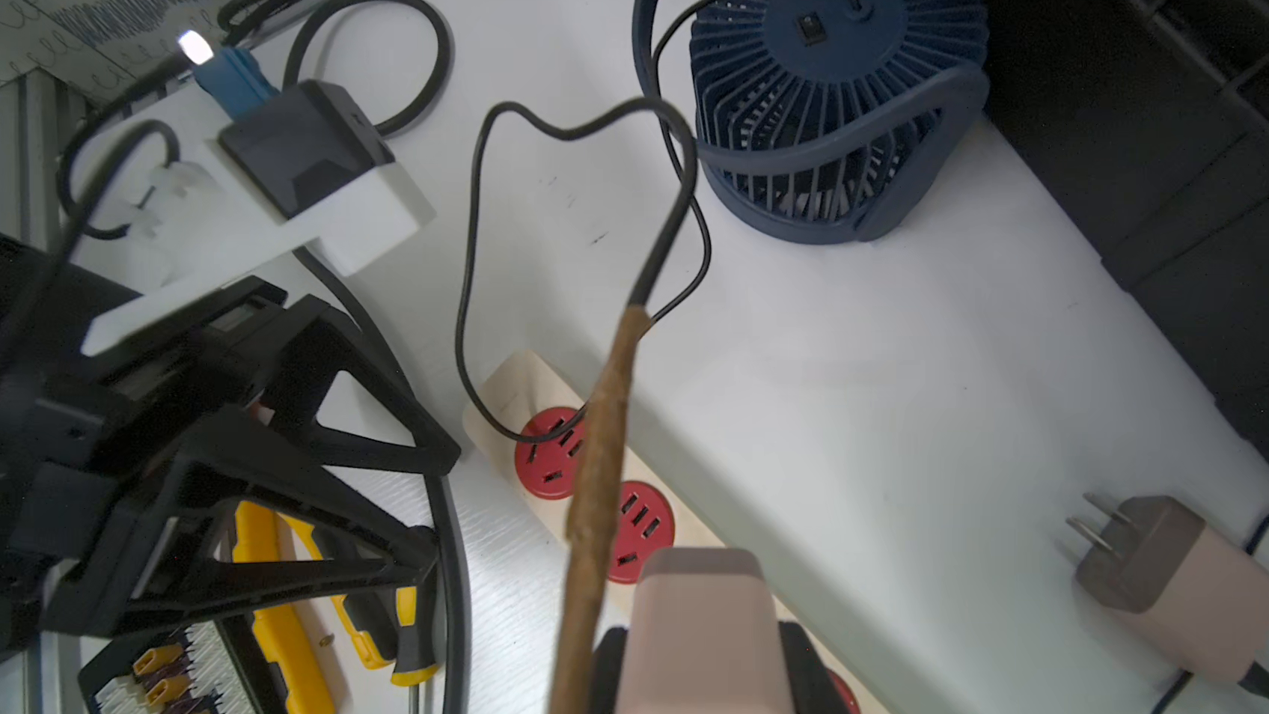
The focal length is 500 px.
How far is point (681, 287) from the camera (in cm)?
26.6
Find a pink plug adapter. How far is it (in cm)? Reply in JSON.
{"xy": [1166, 572], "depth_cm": 18.2}
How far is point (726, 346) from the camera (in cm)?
25.3
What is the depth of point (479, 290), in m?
0.280
